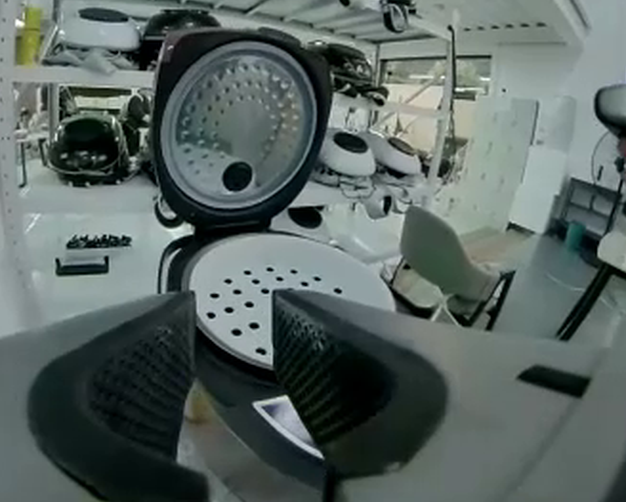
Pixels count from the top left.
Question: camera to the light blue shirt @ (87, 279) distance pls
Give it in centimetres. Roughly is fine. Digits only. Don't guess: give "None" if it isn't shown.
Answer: None

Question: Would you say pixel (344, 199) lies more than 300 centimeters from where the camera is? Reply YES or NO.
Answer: NO

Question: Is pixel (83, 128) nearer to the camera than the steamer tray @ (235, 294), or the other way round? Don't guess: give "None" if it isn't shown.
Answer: steamer tray @ (235, 294)

